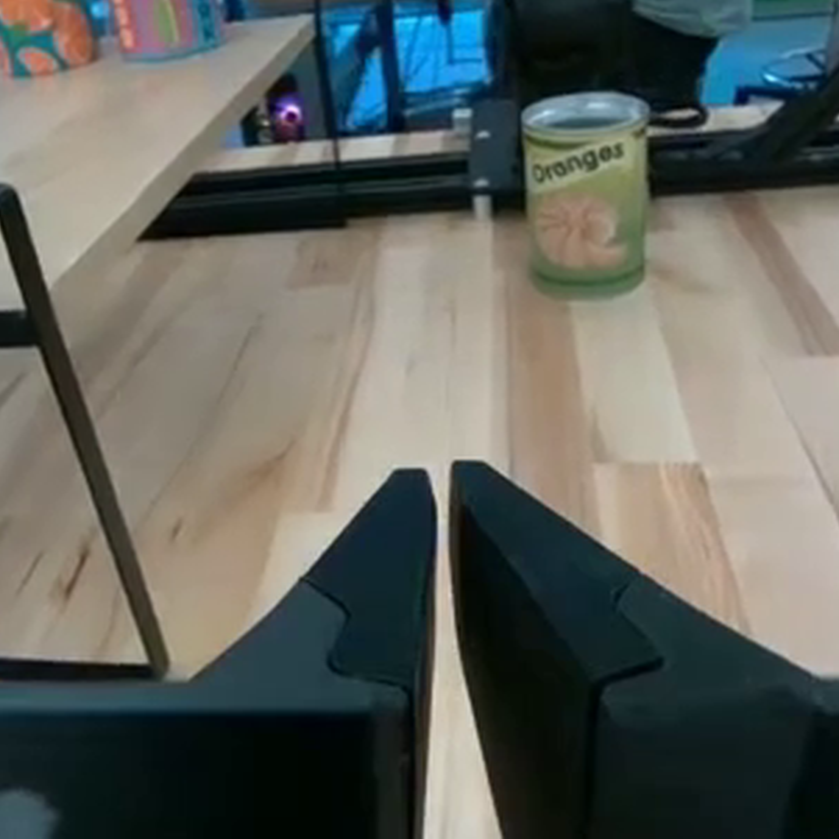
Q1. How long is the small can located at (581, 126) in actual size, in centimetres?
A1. ~10.9 centimetres

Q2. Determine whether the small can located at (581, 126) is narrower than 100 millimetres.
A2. yes

